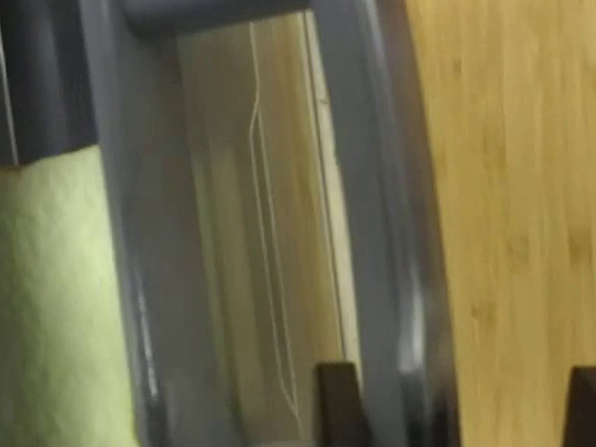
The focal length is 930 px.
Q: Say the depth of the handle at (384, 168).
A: 141 millimetres.
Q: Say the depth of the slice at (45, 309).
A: 331 millimetres.
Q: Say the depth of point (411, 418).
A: 141 millimetres.
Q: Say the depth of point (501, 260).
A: 384 millimetres.
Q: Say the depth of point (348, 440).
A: 135 millimetres.
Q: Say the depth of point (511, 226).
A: 382 millimetres.
